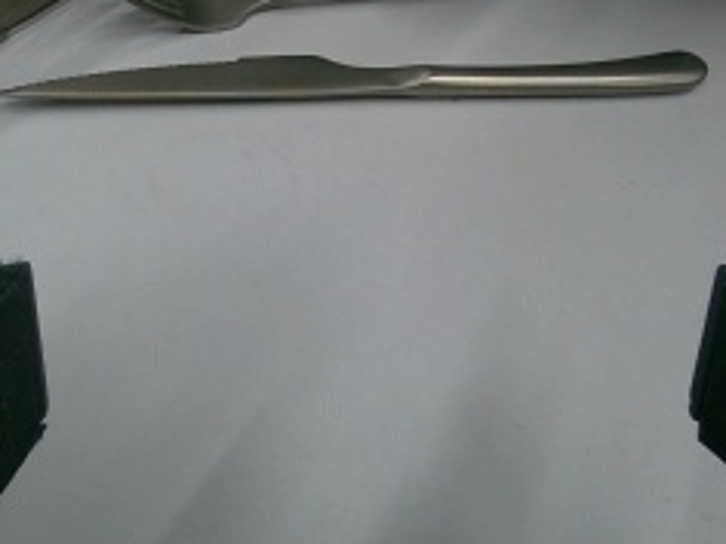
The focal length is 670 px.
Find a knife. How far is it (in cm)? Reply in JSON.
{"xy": [266, 78], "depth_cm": 21.2}
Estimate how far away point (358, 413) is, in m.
0.149
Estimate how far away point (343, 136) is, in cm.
20.4
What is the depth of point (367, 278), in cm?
17.2
